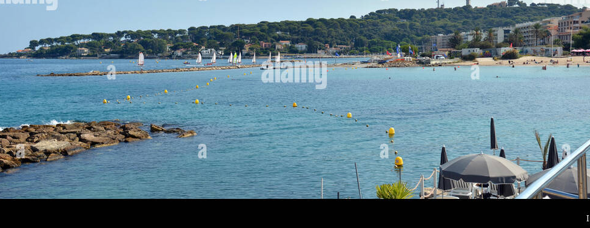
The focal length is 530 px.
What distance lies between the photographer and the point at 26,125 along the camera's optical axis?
119ft

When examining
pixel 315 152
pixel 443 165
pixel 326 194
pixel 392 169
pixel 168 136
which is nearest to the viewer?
pixel 443 165

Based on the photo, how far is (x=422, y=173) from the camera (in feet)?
66.7

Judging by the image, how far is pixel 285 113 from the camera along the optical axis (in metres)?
41.3

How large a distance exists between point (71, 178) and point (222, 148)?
7678mm

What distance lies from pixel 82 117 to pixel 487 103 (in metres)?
33.6

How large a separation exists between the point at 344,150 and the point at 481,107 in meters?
22.2

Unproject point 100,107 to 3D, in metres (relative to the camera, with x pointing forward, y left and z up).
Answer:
(48.13, 17.53, 0.63)

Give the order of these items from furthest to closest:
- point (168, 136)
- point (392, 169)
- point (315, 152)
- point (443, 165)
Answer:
1. point (168, 136)
2. point (315, 152)
3. point (392, 169)
4. point (443, 165)

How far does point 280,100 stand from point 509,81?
3889 cm

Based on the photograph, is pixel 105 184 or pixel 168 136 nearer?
pixel 105 184

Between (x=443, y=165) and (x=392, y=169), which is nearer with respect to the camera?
(x=443, y=165)

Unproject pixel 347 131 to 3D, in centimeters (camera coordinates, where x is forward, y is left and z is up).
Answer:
(3173, -310, -102)

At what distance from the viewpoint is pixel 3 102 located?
55.8m

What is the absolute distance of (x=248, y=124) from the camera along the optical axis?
1392 inches

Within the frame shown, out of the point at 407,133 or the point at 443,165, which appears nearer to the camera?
the point at 443,165

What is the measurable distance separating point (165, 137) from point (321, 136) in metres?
8.60

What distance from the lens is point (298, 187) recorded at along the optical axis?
18771 millimetres

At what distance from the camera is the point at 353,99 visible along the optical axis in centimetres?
5249

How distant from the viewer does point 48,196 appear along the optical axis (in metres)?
18.0

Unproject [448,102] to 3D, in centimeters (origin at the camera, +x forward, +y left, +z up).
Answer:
(4748, -1367, 100)

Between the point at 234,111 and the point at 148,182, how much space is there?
22.8m

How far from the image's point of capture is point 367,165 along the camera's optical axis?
22109 millimetres
